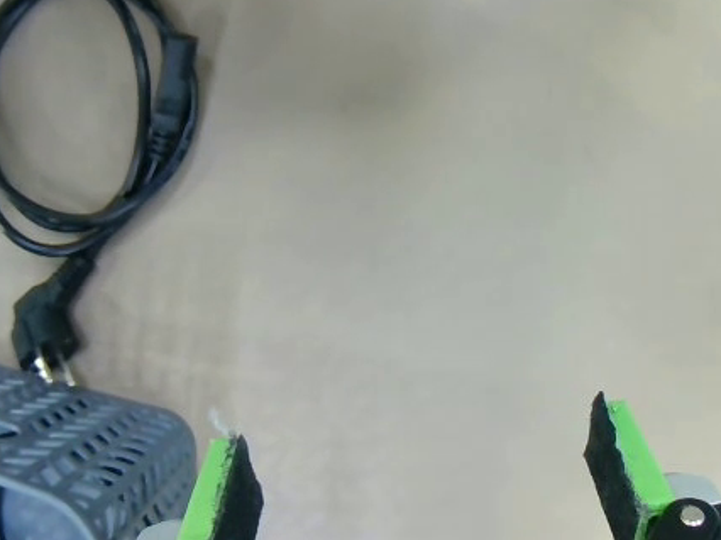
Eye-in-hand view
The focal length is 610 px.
**Question:** Which is nearer in depth, pixel (198, 159) or the dark blue basket at (9, 434)?
**Answer:** dark blue basket at (9, 434)

**Question:** From this vantage point, how far off is pixel (718, 424), in centimeters?
**Answer:** 28.2

**Question:** depth of pixel (562, 258)
(Unit: centimeters)
**Answer:** 28.3

**Question:** Distance, the dark blue basket at (9, 434) to pixel (364, 70), in centimeters?
**Answer:** 23.9

